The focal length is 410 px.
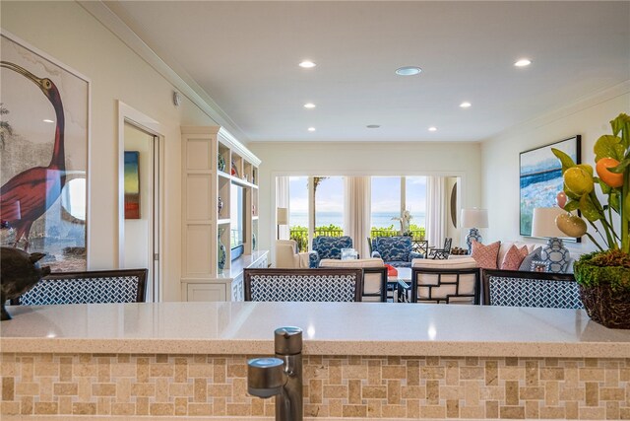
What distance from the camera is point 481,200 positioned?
7.70 meters

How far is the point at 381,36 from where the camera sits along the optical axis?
2.97m

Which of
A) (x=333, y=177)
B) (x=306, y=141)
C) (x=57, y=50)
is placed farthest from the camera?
(x=333, y=177)

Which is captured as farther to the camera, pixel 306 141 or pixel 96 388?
pixel 306 141

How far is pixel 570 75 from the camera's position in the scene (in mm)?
3857

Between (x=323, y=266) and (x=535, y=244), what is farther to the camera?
(x=535, y=244)

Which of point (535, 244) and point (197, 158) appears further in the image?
point (535, 244)

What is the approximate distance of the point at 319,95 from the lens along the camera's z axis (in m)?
4.49

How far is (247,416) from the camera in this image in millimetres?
943

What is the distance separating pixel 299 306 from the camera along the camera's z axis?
1324mm

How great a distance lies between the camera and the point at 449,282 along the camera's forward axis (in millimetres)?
3334

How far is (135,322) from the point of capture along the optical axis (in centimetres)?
109

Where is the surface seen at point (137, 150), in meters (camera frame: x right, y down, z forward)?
(-1.64, -0.55, 3.81)

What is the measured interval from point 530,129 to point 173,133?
16.0 feet

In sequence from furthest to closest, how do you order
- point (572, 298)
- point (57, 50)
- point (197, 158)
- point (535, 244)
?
1. point (535, 244)
2. point (197, 158)
3. point (57, 50)
4. point (572, 298)

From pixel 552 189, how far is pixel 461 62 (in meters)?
2.63

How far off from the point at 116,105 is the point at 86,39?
0.44 m

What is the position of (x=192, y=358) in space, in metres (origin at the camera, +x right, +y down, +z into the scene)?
(-0.28, 0.34, 0.96)

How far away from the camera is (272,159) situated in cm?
774

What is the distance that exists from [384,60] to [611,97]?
103 inches

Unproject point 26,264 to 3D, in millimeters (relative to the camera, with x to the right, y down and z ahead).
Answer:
(-828, 155, 1183)

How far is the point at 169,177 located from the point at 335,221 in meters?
6.65

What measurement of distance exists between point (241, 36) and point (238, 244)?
3.29m
